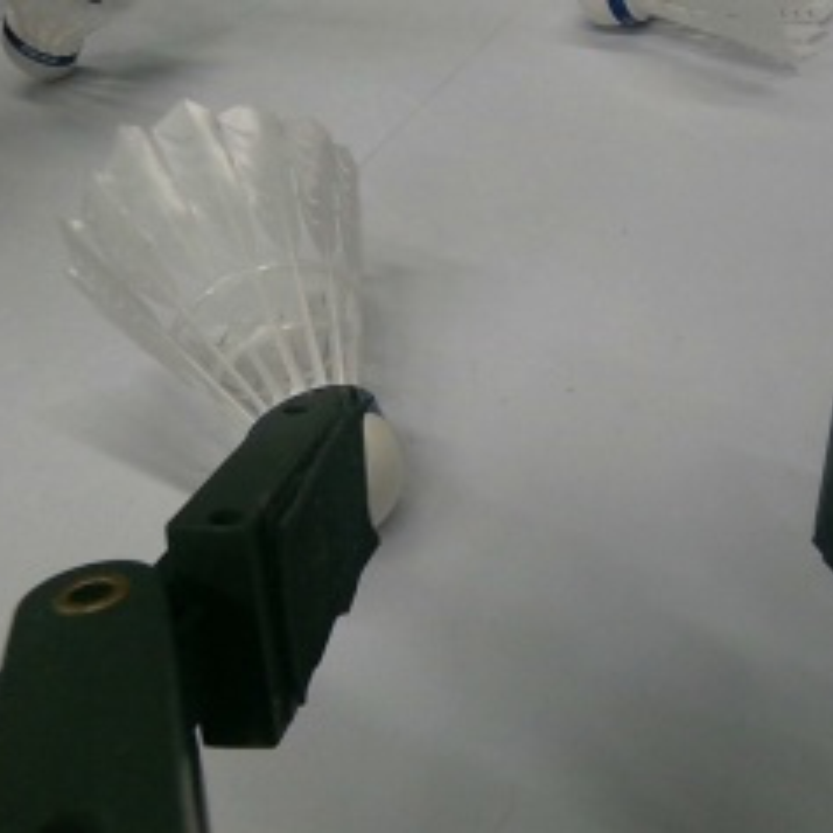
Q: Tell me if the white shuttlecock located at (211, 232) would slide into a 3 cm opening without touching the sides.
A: no
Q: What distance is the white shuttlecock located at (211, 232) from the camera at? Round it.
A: 0.14 m.
